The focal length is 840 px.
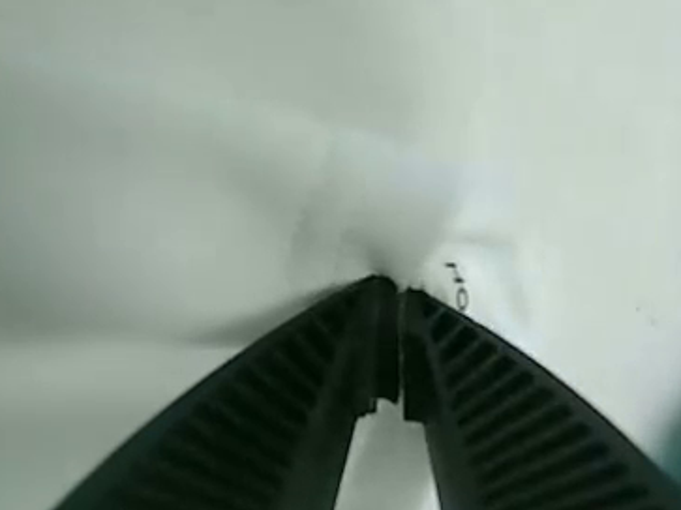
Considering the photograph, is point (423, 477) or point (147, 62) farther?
point (423, 477)

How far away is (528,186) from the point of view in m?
0.12

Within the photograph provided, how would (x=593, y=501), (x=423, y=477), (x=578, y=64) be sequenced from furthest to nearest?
(x=423, y=477) → (x=578, y=64) → (x=593, y=501)

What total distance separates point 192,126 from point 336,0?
0.03m

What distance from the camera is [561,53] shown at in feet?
0.36

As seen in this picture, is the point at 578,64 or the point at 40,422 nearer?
the point at 578,64

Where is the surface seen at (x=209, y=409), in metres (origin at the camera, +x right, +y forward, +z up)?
(-0.015, 0.103, -0.018)

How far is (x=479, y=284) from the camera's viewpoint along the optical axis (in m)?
0.13

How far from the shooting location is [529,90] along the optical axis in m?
0.11

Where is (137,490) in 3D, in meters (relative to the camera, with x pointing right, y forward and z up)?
(-0.020, 0.092, -0.024)

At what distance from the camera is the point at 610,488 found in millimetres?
89

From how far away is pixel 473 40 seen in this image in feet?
0.37

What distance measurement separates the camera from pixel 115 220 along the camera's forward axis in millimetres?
130

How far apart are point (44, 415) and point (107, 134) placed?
5.2 cm

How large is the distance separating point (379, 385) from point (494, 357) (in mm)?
24

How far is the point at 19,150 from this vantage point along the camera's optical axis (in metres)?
0.13

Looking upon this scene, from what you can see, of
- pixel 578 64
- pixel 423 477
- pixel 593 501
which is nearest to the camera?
pixel 593 501

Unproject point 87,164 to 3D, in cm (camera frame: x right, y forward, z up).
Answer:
(-3.6, 12.7, 1.3)

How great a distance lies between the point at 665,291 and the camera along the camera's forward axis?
124 mm

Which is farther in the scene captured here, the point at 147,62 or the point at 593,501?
the point at 147,62

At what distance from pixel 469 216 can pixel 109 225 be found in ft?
0.17
